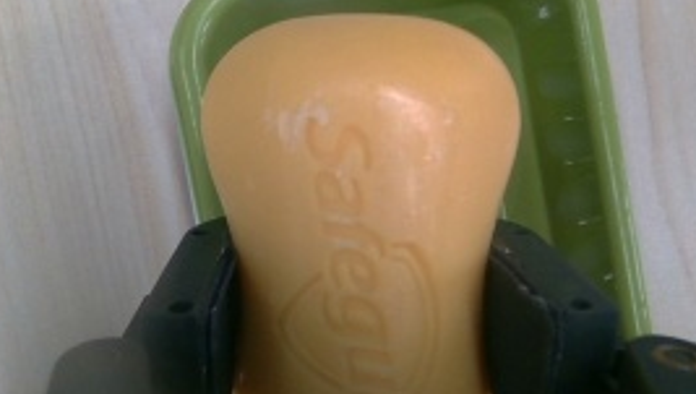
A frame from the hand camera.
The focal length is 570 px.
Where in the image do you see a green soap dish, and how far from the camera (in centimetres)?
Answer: (561, 82), 14 cm
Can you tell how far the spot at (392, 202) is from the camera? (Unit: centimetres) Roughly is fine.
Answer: 8
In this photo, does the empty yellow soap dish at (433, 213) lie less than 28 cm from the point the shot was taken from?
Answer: no empty yellow soap dish in this image
